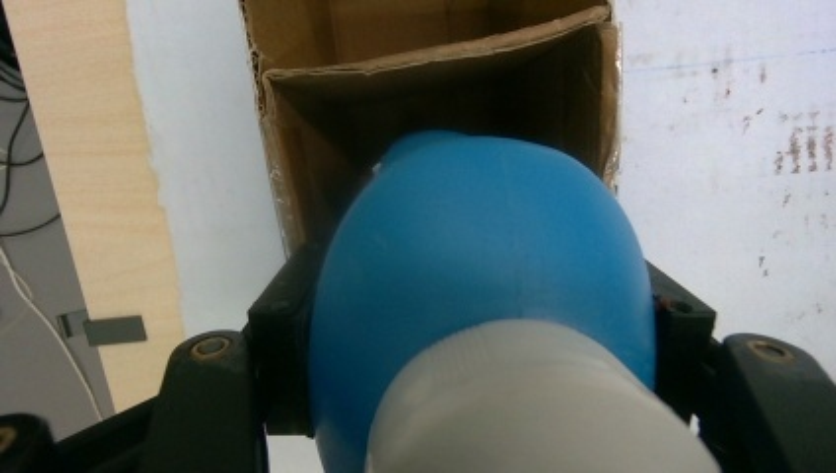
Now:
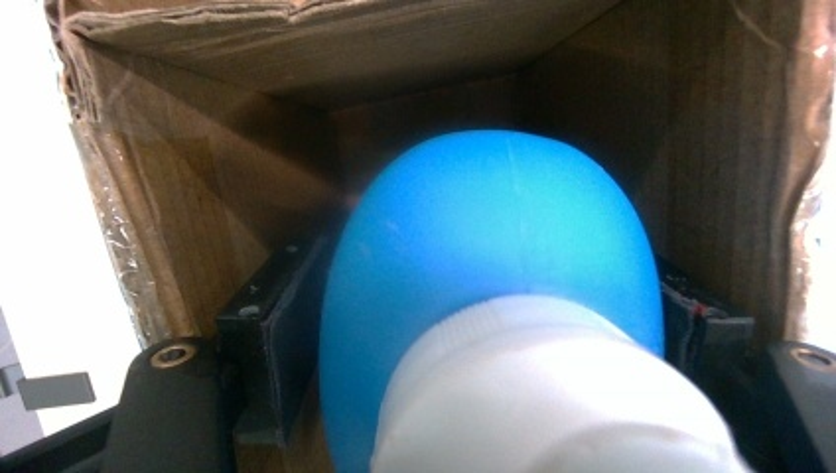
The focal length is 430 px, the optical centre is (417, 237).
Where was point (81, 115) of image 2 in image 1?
[265, 115]
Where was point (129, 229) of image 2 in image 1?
[280, 171]
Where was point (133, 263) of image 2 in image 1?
[281, 190]
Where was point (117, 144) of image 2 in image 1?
[277, 129]
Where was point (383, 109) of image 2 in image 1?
[391, 109]
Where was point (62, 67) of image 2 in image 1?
[257, 93]
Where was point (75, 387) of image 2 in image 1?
[130, 328]
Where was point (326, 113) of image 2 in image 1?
[348, 110]
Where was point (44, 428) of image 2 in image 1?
[103, 362]
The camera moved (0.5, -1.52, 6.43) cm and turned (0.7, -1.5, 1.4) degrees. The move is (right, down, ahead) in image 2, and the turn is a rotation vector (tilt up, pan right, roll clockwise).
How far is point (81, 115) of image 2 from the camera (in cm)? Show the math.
In image 1: (265, 115)
Lens distortion: small
Corrected for the turn = (265, 115) rotated by (-0.7, 1.5, -1.4) degrees = (275, 125)
Disparity in x = 275 - 81 = 194 px
Pixels from centre = 275 - 417 = -142 px
Depth = (focal length * move right - pixels from centre * move ahead) / disparity = (430 * 0.5 - (-142) * 6.43) / 194 = (215 - (-913.06)) / 194 = 1128.06 / 194 = 5.8 cm
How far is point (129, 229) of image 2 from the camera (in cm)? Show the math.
In image 1: (280, 171)
Lens distortion: small
Corrected for the turn = (280, 171) rotated by (-0.7, 1.5, -1.4) degrees = (291, 180)
Disparity in x = 291 - 129 = 162 px
Pixels from centre = 291 - 417 = -126 px
Depth = (focal length * move right - pixels from centre * move ahead) / disparity = (430 * 0.5 - (-126) * 6.43) / 162 = (215 - (-810.18)) / 162 = 1025.18 / 162 = 6.3 cm
